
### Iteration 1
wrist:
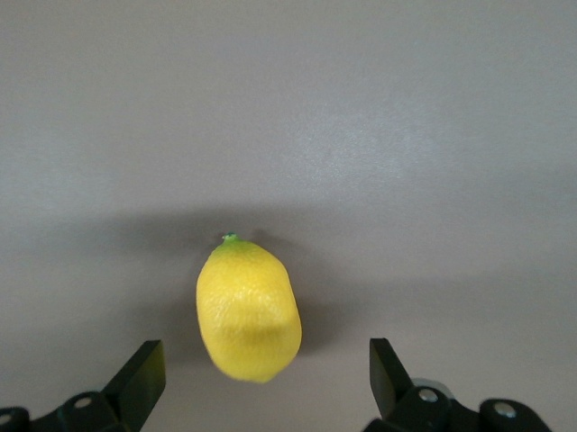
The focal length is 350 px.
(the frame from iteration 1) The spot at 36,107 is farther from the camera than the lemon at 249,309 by 0.042 m.

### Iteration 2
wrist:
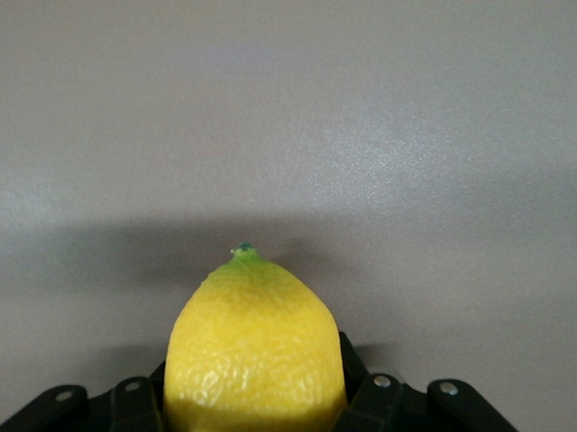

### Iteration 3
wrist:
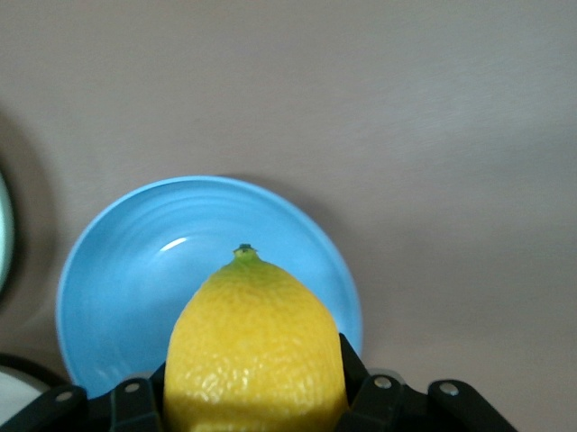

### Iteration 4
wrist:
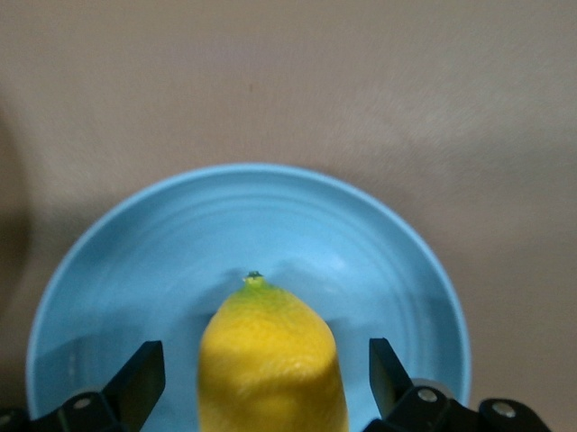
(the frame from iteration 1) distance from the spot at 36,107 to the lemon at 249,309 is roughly 0.200 m
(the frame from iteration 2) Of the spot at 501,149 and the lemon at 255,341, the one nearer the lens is the lemon at 255,341.
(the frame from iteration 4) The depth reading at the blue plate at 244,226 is 0.166 m.
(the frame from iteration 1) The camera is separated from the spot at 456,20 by 0.228 m.
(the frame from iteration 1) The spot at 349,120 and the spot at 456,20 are 0.095 m apart.
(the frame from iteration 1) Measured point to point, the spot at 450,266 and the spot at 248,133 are 0.168 m apart.
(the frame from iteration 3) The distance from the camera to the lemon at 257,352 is 0.108 m.
